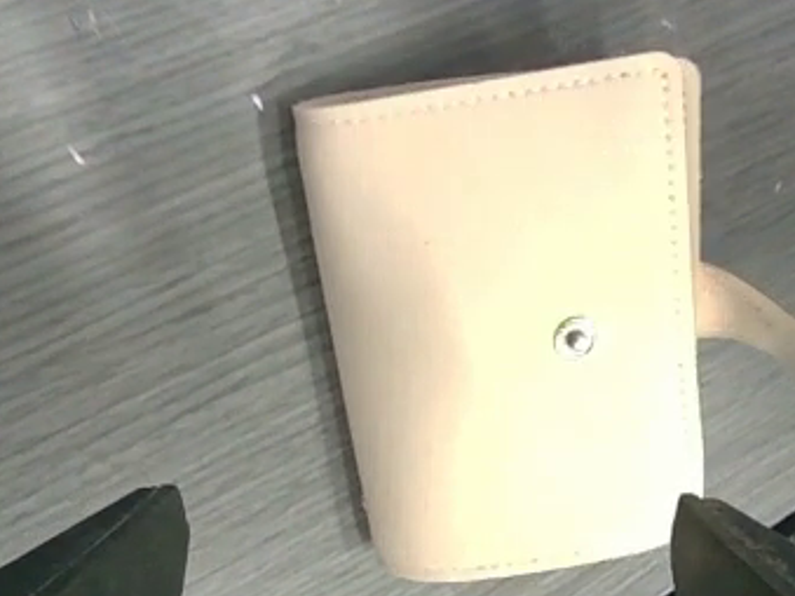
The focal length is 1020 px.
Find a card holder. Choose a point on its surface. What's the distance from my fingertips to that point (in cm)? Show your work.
Where the fingertips would meet: pixel (420, 511), depth ~ 14.9 cm
Card holder: pixel (528, 299), depth ~ 19.7 cm
Ahead = object depth - fingertip depth = 19.7 - 14.9 = 4.8 cm
Right of the fingertips ~ 2.0 cm
Down from the fingertips ~ -3.5 cm
Total distance = sqrt(ahead**2 + right**2 + down**2) = sqrt(4.8**2 + 2.0**2 + (-3.5)**2) = 6.3 cm
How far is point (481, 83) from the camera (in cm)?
18.2
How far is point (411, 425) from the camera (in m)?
0.208
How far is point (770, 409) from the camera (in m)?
0.294
